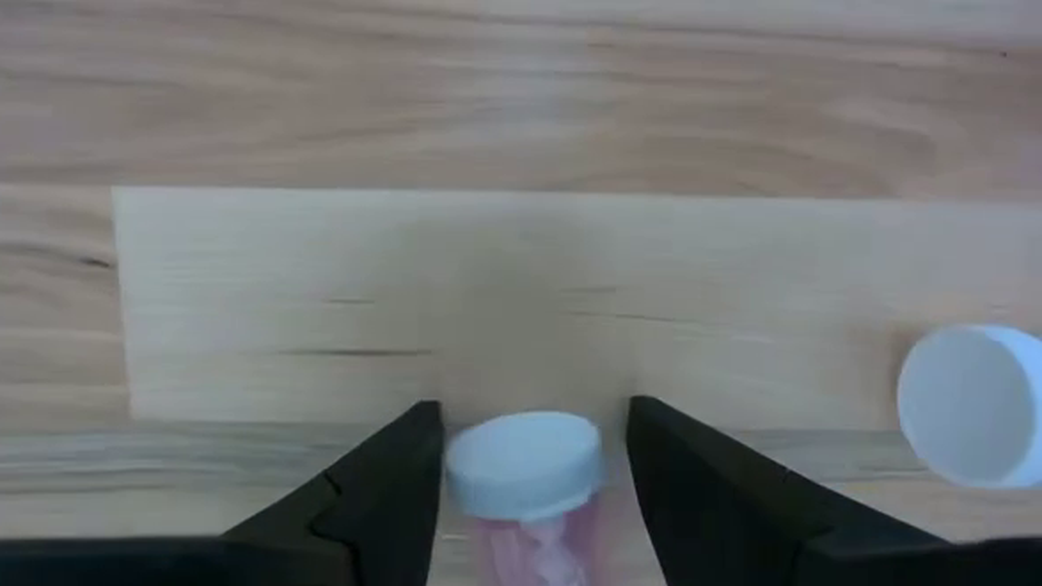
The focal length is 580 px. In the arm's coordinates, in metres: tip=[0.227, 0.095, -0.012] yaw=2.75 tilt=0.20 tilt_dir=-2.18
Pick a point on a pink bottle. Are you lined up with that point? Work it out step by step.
Pink bottle: pixel (528, 459)
Where the gripper would land: (532, 425)
Error right in the image: about -0.001 m
Error up in the image: about -0.005 m
Image right, in the arm's axes = (cos(yaw), sin(yaw)) = (cos(2.75), sin(2.75)) = (-0.924, 0.382)
Image up, in the arm's axes = (-sin(yaw), cos(yaw)) = (-0.382, -0.924)
Move = error right * image right + error up * image up = -0.001 * (-0.924, 0.382) + (-0.005) * (-0.382, -0.924) = (0.003, 0.004) m
Target = tip + move = (0.227, 0.095) + (0.003, 0.004) = (0.230, 0.099) m
Length of the move = sqrt(0.003^2 + 0.004^2) = 0.005 m
Lined up (within 0.02 m)? 0.005 < 0.02, so yes
